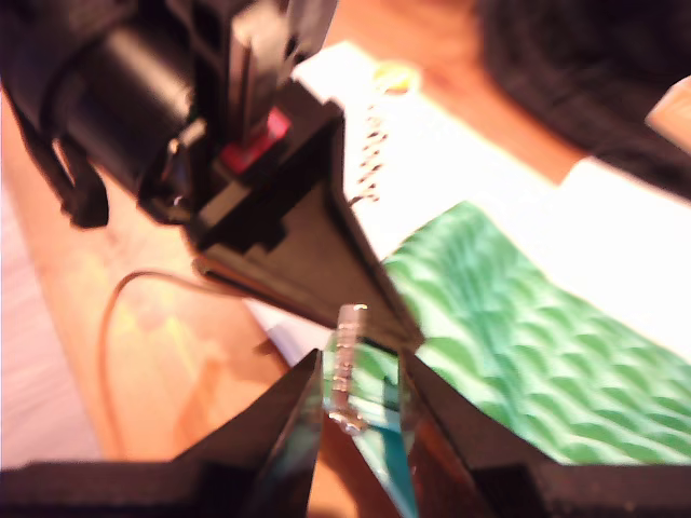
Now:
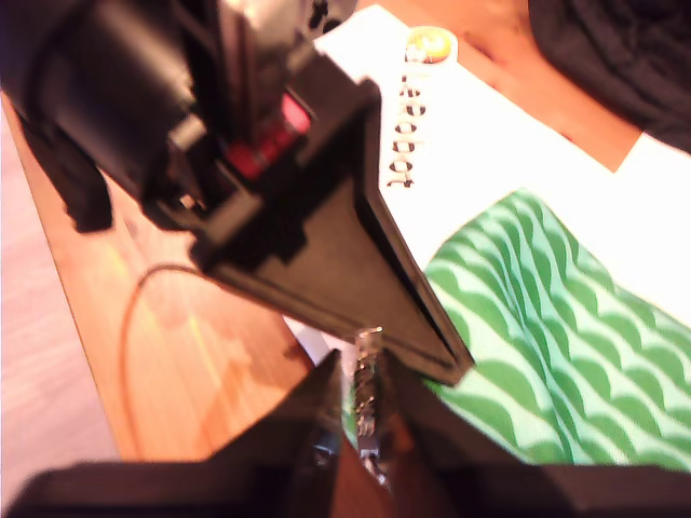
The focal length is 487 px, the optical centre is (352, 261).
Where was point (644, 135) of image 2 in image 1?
[583, 158]
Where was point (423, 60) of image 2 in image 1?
[388, 91]
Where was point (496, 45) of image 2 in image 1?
[454, 80]
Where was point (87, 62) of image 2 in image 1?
[96, 70]
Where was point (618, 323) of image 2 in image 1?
[553, 315]
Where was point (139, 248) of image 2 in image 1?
[119, 256]
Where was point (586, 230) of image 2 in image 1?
[531, 240]
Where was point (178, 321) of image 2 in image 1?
[157, 321]
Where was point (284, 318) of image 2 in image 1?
[257, 318]
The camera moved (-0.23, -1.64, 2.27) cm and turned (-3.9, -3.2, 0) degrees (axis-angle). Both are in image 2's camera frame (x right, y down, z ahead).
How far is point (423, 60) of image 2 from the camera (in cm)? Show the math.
Same point in image 1: (388, 91)
Lens distortion: small
Corrected for the turn = (388, 91) rotated by (3.9, 3.2, 0) degrees = (417, 52)
Disparity in y = 52 - 60 = -8 px, too small to triangulate
Estimated depth ≈ 36.3 cm
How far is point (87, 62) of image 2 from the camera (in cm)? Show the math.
Same point in image 1: (96, 70)
Lens distortion: small
Corrected for the turn = (96, 70) rotated by (3.9, 3.2, 0) degrees = (123, 37)
Disparity in x = 123 - 87 = 36 px
Pixels from centre = 123 - 352 = -229 px
Depth = (focal length · move right - pixels from centre · move ahead) / disparity = (487 · (-0.23) - (-229) · 2.27) / 36 = (-112.01 - (-519.83)) / 36 = 407.82 / 36 = 11.3 cm
